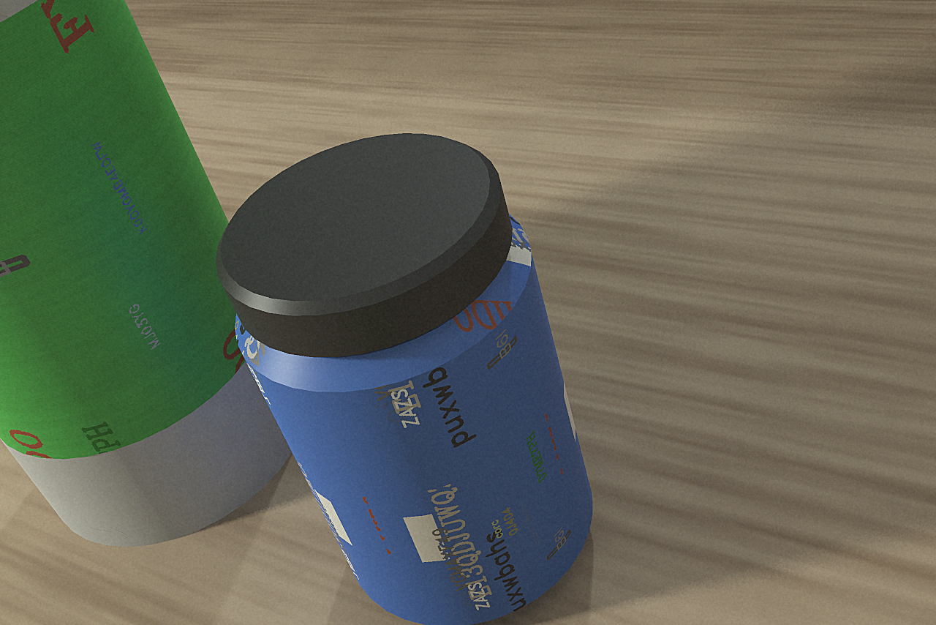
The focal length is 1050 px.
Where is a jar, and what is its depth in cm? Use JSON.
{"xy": [413, 372], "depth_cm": 20.6}
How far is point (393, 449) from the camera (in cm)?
21.8
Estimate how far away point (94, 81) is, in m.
0.244
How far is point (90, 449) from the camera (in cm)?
28.6
